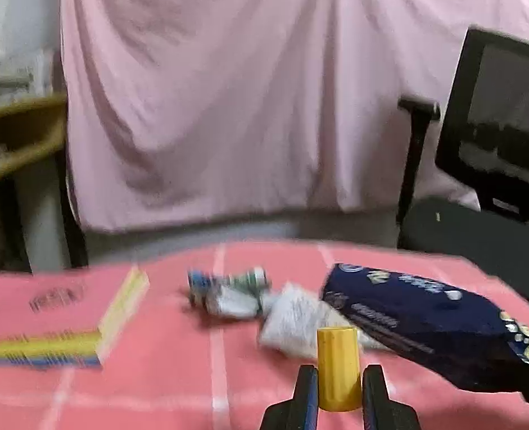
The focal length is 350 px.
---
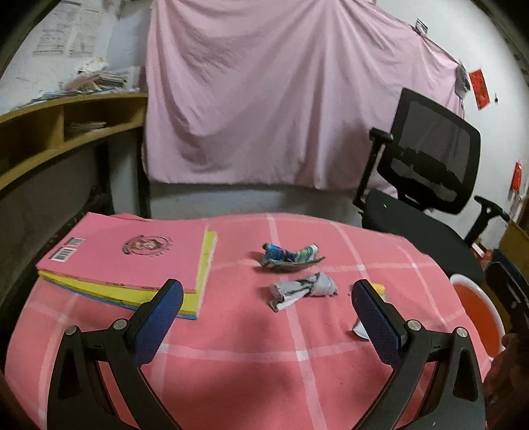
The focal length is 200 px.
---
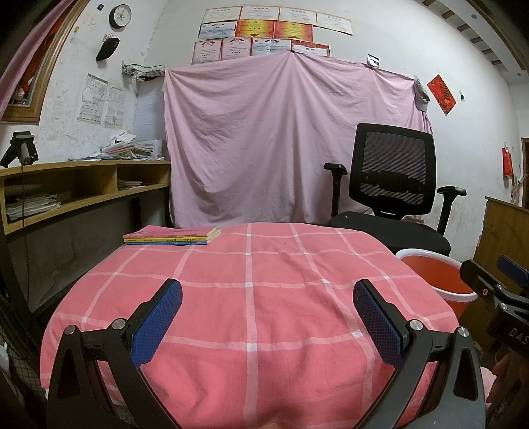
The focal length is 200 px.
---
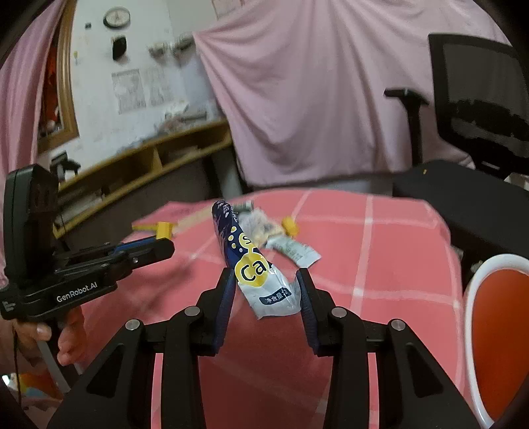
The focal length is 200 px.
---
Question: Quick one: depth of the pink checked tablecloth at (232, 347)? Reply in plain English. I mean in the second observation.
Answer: The pink checked tablecloth at (232, 347) is at a depth of 12.8 centimeters.

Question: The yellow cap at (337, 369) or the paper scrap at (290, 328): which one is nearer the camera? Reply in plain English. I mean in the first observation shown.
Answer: Between the paper scrap at (290, 328) and the yellow cap at (337, 369), the nearer to the camera turns out to be the yellow cap.

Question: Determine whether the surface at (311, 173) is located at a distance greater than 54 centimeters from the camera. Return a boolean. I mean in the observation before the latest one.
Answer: True

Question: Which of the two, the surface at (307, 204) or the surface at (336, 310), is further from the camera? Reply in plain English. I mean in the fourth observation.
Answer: Comparing the surface at (307, 204) with the surface at (336, 310), the object at greater depth is the surface at (307, 204).

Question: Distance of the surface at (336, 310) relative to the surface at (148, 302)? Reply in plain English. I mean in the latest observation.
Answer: The estimated distance from the surface at (336, 310) to the surface at (148, 302) is 21.4 centimeters.

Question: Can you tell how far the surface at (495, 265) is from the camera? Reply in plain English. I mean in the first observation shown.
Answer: Looking through the camera, the surface at (495, 265) is about 43.4 centimeters away.

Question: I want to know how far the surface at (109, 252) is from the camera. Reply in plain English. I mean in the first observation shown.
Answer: The distance from the camera to the surface at (109, 252) is 109.5 centimeters.

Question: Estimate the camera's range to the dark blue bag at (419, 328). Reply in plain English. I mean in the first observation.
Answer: The camera sees the dark blue bag at (419, 328) at a depth of 13.5 centimeters.

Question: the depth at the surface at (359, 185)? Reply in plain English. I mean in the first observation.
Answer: The distance from the camera to the surface at (359, 185) is 99.7 centimeters.

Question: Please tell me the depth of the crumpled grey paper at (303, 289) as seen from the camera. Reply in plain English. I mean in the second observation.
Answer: The distance between the lens and the crumpled grey paper at (303, 289) is 17.6 centimeters.

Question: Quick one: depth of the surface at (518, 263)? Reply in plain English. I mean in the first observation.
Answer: The camera depth at the surface at (518, 263) is 44.6 centimeters.

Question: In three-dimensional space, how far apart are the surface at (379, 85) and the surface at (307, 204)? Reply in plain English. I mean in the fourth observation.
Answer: The surface at (379, 85) and the surface at (307, 204) sit about 75.7 centimeters from each other.

